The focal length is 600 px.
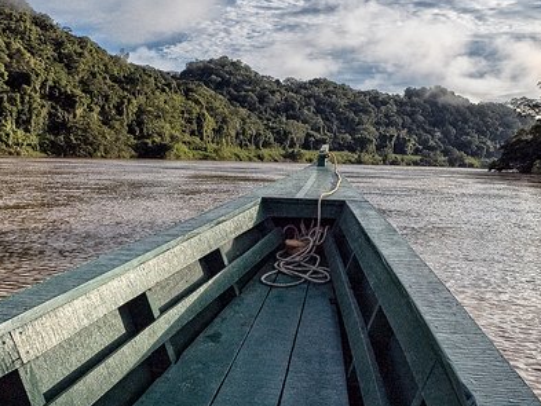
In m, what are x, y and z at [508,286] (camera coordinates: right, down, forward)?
(2.24, 0.79, 5.71)

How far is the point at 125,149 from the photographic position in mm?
72366

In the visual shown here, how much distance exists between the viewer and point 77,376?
1837mm

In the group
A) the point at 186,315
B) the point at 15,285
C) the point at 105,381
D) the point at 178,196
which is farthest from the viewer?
the point at 178,196

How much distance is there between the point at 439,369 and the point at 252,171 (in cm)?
3653

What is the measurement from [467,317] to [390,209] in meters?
11.8

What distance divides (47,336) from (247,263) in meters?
2.34

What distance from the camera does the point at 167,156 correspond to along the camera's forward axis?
74737 millimetres

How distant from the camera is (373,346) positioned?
2.51 metres

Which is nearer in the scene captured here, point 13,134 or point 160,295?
point 160,295

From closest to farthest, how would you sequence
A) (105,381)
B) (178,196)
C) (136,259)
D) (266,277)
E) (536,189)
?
(105,381) < (136,259) < (266,277) < (178,196) < (536,189)

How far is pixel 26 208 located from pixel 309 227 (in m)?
6.95

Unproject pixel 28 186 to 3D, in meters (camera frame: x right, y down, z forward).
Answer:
(-6.64, -0.46, 16.40)

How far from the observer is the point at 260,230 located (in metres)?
5.10

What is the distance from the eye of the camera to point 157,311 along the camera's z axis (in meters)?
2.45

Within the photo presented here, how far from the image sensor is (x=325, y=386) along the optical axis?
7.95 feet

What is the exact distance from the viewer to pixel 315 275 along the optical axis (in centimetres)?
431

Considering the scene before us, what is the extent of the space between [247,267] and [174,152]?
7213cm

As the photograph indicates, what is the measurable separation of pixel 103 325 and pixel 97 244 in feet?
16.8

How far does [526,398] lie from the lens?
1152 millimetres

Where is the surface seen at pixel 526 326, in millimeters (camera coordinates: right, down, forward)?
(1878, 905, 4466)

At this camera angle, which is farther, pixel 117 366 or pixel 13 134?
pixel 13 134
